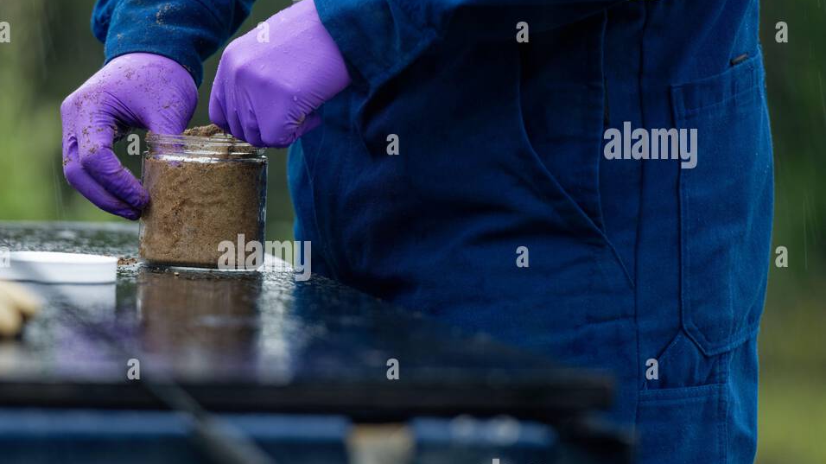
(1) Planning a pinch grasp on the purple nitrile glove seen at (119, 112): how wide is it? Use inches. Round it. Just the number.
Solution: 4
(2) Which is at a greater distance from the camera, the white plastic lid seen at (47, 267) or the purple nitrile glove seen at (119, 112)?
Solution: purple nitrile glove
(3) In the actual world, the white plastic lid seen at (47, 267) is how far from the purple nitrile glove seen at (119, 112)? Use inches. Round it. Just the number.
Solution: 8
